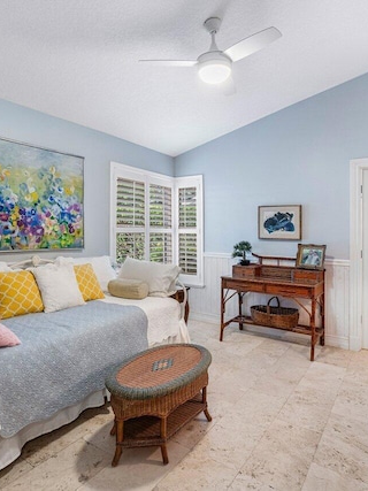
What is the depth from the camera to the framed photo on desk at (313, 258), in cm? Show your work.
Edge pixels: (296, 256), (325, 256)
Actual size parallel to the image plane ≈ 33.4 cm
Size in the image = 325 - 296 = 29 px
Focal length ≈ 320 px
Distance = focal length * actual size / size in the image = 320 * 33.4 / 29 = 368.6 cm
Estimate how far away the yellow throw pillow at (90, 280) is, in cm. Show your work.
Edge pixels: (80, 264), (95, 300)
Actual size parallel to the image plane ≈ 37.1 cm
Size in the image = sqrt((95 - 80)^2 + (300 - 264)^2) = 39 px
Distance = focal length * actual size / size in the image = 320 * 37.1 / 39 = 304.4 cm
